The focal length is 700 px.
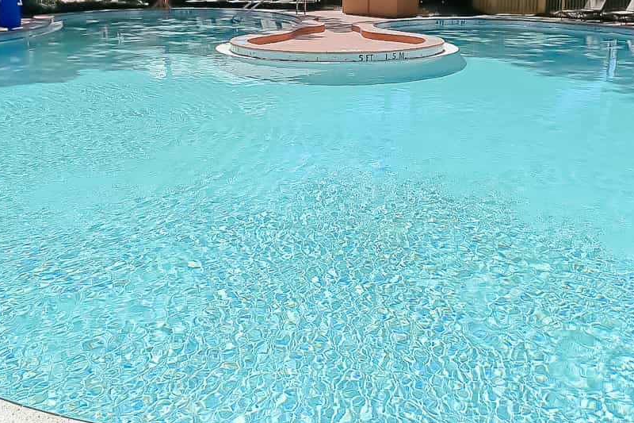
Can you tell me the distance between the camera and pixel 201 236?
4893 millimetres

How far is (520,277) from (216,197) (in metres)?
2.48

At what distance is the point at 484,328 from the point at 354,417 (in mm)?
988

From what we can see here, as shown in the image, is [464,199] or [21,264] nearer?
[21,264]

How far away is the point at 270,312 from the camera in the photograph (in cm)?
397

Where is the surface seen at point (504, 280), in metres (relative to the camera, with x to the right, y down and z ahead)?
(1.13, 0.40, 4.30)

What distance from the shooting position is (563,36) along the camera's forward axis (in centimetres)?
1625

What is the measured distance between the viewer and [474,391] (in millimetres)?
3331

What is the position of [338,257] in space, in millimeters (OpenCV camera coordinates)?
(143, 281, 4615)

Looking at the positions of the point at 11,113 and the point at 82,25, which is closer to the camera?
the point at 11,113

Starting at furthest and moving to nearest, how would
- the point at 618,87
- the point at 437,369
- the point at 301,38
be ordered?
the point at 301,38 > the point at 618,87 > the point at 437,369

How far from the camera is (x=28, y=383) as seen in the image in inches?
132

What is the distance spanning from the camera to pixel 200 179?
606 centimetres

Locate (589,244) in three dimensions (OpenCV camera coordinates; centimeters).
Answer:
(184, 20, 480)

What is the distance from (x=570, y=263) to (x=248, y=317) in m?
2.09

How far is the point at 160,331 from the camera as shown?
3773 mm

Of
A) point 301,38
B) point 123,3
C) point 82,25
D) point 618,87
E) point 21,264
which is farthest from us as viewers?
point 123,3

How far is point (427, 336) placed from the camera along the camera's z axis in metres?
3.73

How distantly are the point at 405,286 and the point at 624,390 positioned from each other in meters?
1.32

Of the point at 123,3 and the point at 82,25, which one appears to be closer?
the point at 82,25

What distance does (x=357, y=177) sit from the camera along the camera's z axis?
242 inches

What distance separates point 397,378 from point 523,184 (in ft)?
10.1

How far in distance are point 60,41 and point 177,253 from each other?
41.6 feet
